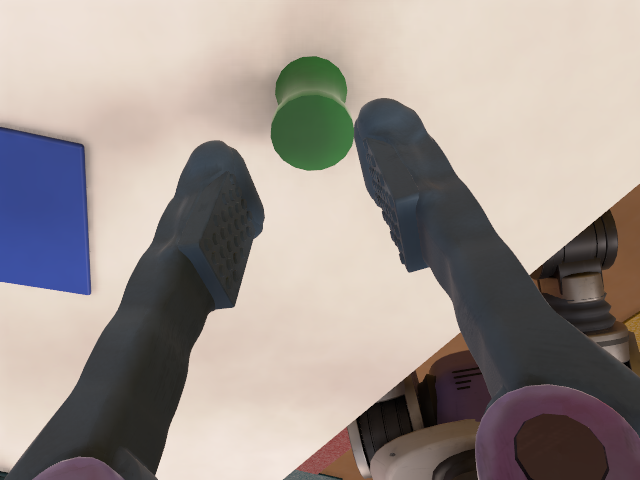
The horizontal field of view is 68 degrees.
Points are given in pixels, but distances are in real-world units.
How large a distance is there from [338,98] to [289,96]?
0.02 meters

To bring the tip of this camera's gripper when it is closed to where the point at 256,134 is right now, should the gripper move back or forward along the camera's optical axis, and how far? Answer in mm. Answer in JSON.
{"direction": "forward", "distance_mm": 61}

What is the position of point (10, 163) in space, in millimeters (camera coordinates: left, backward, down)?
(128, -198, -32)

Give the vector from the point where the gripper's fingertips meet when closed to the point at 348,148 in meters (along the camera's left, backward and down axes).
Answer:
(-0.014, -0.028, -0.011)

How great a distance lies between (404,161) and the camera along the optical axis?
10.5cm

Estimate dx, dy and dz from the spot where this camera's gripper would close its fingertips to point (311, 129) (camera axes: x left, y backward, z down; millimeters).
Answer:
(-1, -23, -16)

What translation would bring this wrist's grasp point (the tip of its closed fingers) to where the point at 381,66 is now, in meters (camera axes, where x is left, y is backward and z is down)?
(-0.027, -0.044, -0.045)

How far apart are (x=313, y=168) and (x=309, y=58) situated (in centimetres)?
4.2

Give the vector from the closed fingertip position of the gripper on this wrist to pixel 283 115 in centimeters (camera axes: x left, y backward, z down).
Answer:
(0.8, -1.9, -2.0)

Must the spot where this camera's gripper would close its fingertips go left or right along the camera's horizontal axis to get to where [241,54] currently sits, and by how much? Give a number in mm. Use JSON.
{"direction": "left", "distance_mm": 25}

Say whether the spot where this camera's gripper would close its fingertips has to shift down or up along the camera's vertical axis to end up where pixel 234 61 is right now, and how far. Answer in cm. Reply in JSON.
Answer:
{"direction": "up", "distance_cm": 4.6}

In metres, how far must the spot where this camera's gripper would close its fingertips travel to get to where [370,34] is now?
0.07

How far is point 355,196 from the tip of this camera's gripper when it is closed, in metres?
0.09

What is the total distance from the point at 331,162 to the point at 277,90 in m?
0.04

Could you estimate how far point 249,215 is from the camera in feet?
0.43

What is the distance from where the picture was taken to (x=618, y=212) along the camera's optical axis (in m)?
1.15

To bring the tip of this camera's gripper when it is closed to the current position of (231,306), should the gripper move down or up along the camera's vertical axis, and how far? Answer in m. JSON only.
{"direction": "down", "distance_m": 0.036}

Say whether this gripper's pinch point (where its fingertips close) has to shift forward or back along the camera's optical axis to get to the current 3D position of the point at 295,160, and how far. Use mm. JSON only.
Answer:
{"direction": "forward", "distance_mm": 30}

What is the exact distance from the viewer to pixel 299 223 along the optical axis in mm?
226

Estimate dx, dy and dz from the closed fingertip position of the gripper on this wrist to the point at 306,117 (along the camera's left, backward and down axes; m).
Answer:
(0.001, -0.020, -0.020)
